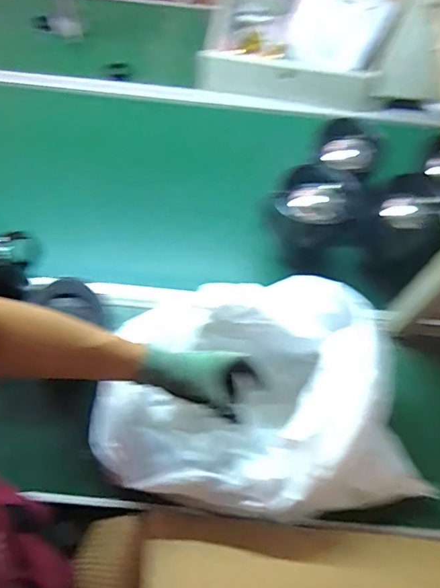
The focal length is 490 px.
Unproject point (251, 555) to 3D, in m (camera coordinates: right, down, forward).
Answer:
(0.038, 0.319, 0.610)

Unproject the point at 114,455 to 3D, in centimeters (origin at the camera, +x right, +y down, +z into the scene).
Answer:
(-14.3, 21.7, 66.0)

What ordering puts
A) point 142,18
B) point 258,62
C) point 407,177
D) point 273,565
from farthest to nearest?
1. point 142,18
2. point 258,62
3. point 407,177
4. point 273,565

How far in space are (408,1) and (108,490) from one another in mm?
1062

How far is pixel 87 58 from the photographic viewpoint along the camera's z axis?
1297 millimetres

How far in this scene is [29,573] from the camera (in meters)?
0.501

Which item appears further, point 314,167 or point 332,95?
point 332,95

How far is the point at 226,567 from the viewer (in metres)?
0.585

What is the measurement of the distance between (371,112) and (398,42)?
0.177m

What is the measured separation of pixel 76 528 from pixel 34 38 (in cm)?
123.5

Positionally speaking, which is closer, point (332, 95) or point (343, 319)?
point (343, 319)

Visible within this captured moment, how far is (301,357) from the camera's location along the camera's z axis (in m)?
0.791

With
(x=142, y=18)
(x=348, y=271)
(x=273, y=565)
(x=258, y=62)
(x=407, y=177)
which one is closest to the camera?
(x=273, y=565)

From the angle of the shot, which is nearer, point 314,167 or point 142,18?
point 314,167

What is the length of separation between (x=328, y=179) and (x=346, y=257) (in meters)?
0.166

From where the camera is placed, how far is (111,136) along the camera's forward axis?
121.3 centimetres

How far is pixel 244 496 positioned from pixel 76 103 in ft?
3.298

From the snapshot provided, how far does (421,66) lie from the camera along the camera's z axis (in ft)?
3.499

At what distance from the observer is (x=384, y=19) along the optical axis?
3.295 feet

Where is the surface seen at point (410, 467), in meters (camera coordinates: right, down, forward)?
(0.297, 0.270, 0.779)

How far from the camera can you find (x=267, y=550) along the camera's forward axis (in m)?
0.620

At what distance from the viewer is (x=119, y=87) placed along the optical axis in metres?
1.154

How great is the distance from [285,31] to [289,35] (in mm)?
12
